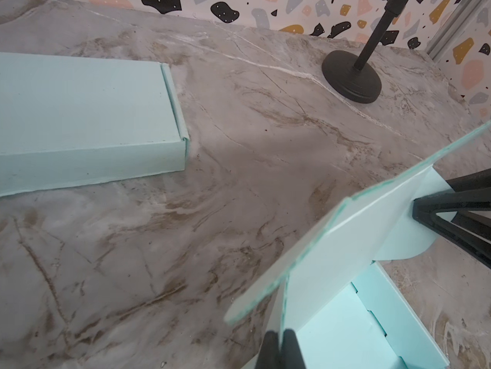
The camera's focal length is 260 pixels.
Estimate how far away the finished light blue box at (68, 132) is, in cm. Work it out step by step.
Real size ≈ 11.4 cm
Edge pixels: (65, 187), (73, 57)
Size in pixels = √((73 - 65)² + (187 - 57)²) = 130 px
Depth = focal length × real size / size in pixels = 260 × 11.4 / 130 = 22.8 cm
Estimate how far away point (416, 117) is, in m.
0.49
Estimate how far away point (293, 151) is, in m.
0.34
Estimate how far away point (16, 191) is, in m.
0.21
